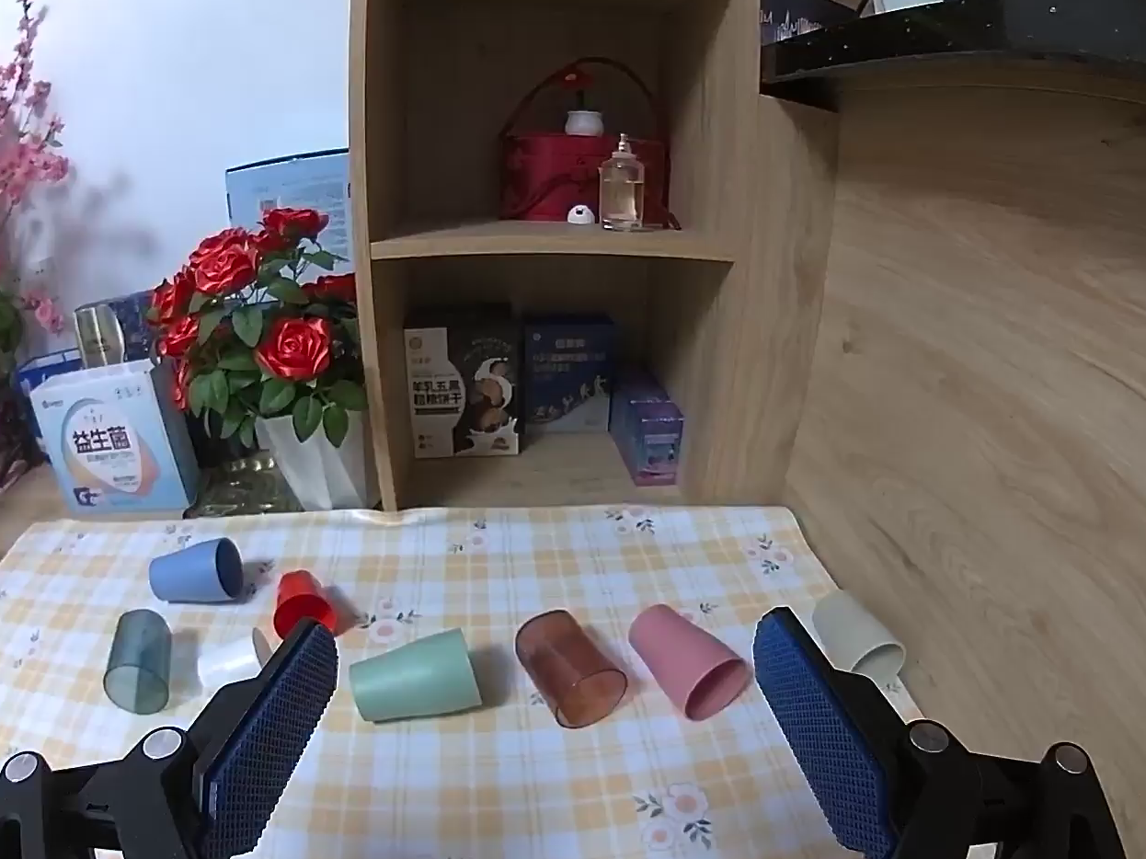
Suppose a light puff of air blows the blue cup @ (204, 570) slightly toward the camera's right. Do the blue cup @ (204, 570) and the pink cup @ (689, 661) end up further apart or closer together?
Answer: Closer together
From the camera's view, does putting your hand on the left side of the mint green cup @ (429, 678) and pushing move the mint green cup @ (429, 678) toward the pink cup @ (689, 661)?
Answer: Yes
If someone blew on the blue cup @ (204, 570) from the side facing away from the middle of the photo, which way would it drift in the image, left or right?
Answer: Right
